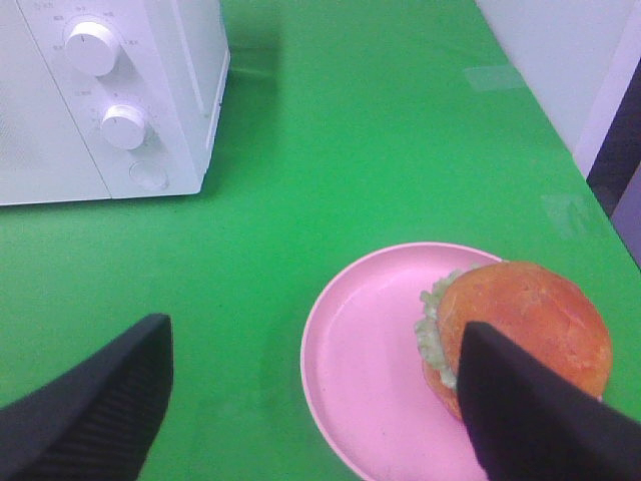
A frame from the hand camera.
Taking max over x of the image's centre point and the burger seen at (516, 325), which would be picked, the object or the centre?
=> the object
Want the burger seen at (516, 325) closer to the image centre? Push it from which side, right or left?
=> right
